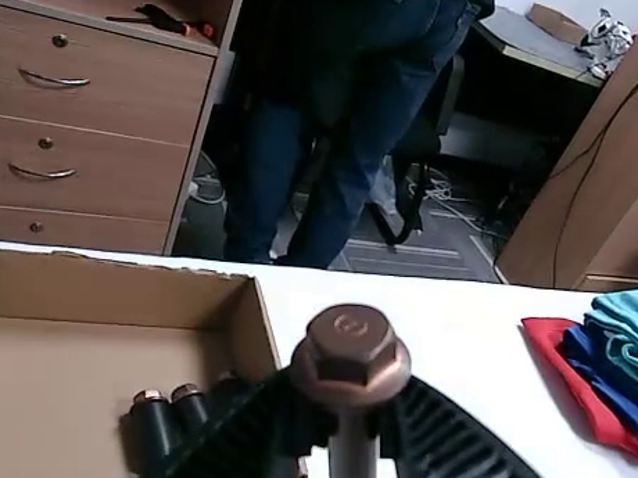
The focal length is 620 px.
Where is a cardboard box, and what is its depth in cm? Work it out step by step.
Pixel: (549, 20)
Edges: (531, 9), (582, 38)
Apparent span = √((582 − 531)² + (38 − 9)²) = 59 px
Real span ≈ 23.4 cm
Depth = focal length × real span / apparent span = 620 × 23.4 / 59 = 245.9 cm
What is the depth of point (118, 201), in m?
1.235
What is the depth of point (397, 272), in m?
2.038
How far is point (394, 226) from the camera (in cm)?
222.7
